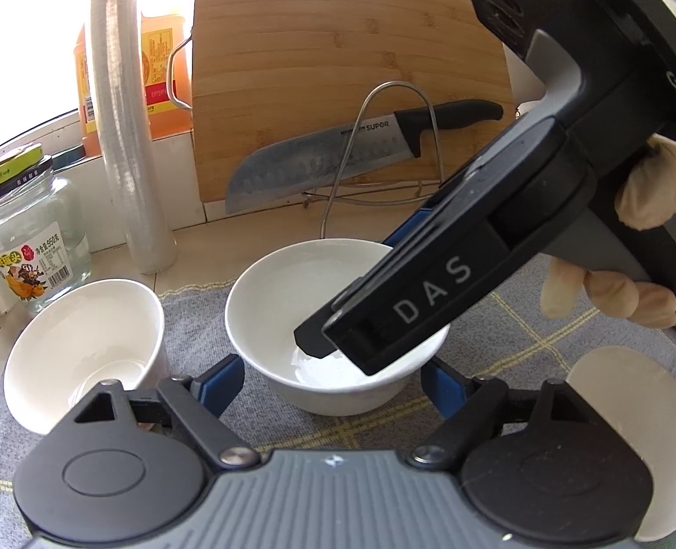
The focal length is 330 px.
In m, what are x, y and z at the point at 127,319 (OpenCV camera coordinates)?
(-0.130, 0.027, 0.171)

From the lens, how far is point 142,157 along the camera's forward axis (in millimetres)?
226

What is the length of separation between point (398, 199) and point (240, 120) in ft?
0.708

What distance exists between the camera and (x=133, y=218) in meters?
0.244

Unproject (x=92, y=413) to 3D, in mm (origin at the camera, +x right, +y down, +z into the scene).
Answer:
(-72, 40, 69)

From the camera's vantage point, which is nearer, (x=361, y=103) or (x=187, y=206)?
(x=361, y=103)

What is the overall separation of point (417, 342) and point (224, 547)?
6.4cm

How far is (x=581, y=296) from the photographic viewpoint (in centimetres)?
24.1

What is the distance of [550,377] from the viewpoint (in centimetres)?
17.5

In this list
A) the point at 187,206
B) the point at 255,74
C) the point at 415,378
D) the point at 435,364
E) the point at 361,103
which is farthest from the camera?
the point at 187,206

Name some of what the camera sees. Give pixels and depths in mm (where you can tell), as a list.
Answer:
- bowl [279, 301]: 191 mm
- white plate [636, 426]

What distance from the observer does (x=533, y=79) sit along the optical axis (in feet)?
1.325

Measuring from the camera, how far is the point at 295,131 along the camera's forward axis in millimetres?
267

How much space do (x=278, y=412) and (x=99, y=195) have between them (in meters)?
0.302

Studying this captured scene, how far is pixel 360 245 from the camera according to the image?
20.1 centimetres

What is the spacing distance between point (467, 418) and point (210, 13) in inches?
13.82

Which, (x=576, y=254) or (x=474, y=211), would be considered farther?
(x=576, y=254)

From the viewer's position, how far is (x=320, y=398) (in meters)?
0.123
